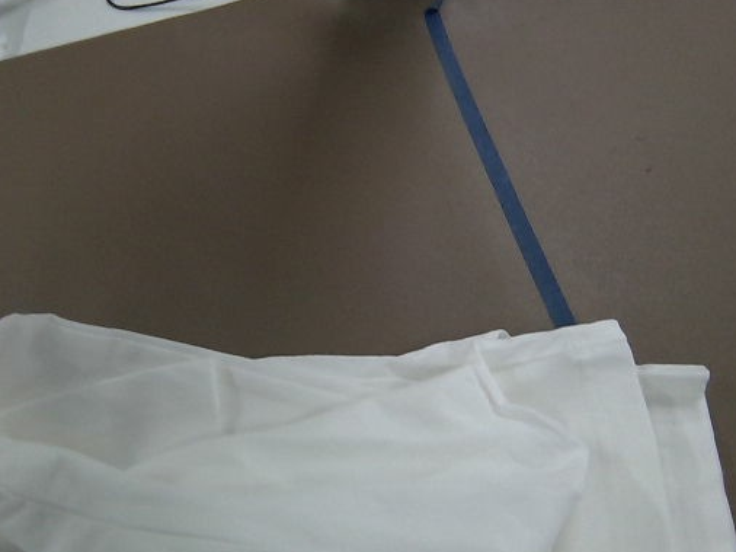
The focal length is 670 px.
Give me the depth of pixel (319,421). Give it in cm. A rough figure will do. From the lens, pixel (319,421) is about 29 cm away.
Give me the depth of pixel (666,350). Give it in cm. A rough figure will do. From the lens, pixel (666,350) is about 29 cm away.
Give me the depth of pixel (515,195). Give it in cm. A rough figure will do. From the lens, pixel (515,195) is about 35 cm away.
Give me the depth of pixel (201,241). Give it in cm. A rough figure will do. From the lens, pixel (201,241) is about 36 cm away.
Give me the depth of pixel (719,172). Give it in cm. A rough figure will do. From the lens, pixel (719,172) is about 34 cm away.
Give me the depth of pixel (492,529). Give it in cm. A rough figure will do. From the lens, pixel (492,529) is about 26 cm away.
